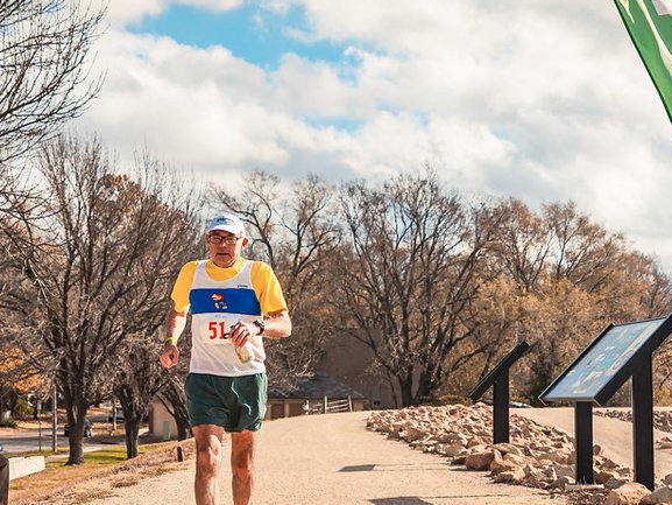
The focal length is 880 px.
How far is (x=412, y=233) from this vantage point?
5366 centimetres

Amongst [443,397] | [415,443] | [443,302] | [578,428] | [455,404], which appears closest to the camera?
[578,428]

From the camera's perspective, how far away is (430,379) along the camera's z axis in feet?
175

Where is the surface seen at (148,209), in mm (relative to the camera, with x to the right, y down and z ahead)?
(-5132, -1164, 23910)

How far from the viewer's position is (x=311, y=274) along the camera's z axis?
55.0m

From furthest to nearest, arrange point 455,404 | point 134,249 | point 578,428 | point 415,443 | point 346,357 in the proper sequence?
point 346,357, point 455,404, point 134,249, point 415,443, point 578,428

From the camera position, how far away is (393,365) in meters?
53.4

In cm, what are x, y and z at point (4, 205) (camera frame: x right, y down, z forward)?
(-409, -57, 1072)

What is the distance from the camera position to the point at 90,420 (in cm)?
6990

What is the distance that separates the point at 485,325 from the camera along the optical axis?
2013 inches

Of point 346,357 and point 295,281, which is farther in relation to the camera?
point 346,357

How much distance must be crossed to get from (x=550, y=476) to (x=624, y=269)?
5020cm

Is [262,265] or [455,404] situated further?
[455,404]

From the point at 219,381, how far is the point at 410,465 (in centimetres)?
681

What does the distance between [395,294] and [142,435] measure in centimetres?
1906

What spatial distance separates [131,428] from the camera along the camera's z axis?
27.0m

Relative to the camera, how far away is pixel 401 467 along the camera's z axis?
11.1m

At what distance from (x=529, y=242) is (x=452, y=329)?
314 inches

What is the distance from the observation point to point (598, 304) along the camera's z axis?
50.7 metres

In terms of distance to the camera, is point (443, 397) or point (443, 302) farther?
point (443, 302)

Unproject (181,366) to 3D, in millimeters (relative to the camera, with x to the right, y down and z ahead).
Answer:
(-4588, 3385, 25784)

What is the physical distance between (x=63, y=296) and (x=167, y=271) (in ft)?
10.3

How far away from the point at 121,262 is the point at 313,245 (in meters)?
32.4
